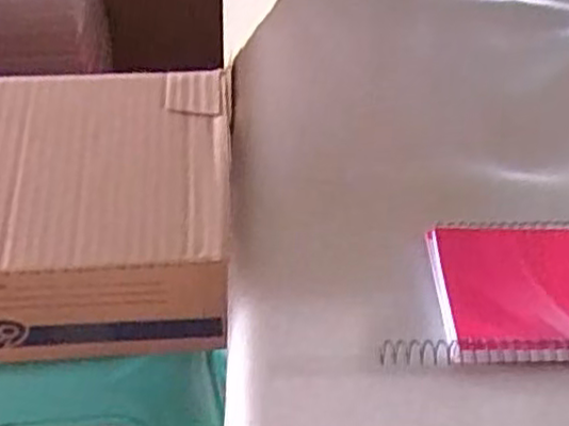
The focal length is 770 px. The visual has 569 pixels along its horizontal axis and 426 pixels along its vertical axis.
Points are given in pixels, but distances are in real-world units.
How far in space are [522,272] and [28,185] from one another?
10.53 inches

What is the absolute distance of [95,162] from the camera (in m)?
0.436

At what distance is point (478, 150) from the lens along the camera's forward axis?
18.98 inches

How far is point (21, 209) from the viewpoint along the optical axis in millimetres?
415

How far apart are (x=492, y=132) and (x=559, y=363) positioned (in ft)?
0.616

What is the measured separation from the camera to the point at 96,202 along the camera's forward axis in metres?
0.420

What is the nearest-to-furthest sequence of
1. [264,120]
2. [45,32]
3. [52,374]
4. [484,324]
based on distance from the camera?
[484,324]
[264,120]
[45,32]
[52,374]

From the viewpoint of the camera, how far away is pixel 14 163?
0.429 metres

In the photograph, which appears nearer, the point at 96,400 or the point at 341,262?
the point at 341,262

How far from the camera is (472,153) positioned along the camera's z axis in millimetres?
478

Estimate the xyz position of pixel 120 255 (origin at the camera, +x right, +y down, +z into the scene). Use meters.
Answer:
(-0.083, 0.021, 0.395)

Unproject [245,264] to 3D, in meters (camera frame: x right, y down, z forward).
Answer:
(-0.020, 0.027, 0.406)

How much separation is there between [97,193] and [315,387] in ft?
0.529

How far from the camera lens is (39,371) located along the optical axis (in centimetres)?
66.0

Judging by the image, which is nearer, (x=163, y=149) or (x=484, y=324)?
(x=484, y=324)

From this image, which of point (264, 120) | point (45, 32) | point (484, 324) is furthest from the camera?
point (45, 32)

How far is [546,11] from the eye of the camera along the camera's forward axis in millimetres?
582

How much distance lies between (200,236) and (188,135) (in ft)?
0.233

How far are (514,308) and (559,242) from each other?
0.191 ft

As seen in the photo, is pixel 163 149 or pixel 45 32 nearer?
pixel 163 149

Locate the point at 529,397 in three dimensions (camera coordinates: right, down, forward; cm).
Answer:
(11.5, 8.7, 35.7)

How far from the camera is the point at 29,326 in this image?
2.043 ft

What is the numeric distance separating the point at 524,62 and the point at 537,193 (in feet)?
0.463
